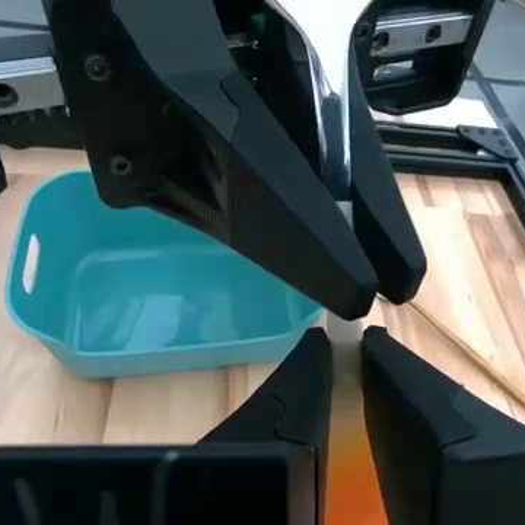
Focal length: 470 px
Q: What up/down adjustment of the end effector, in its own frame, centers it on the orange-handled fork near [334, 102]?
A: 2.1 inches up.
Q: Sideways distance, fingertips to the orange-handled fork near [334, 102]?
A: 0.2 inches to the left.
